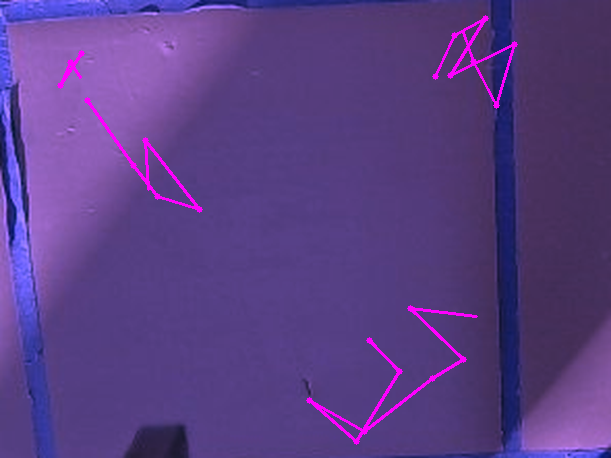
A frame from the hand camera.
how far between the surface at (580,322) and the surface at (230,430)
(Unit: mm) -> About 178mm
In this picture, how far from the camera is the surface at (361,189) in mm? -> About 449mm
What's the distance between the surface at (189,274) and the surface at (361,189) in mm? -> About 92mm
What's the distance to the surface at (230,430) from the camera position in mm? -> About 478mm
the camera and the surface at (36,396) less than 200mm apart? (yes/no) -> No
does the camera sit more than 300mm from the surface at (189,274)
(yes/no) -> Yes
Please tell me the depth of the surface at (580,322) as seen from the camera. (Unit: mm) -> About 449mm
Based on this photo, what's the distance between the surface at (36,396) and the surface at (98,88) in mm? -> About 154mm
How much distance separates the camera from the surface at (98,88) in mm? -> About 453mm
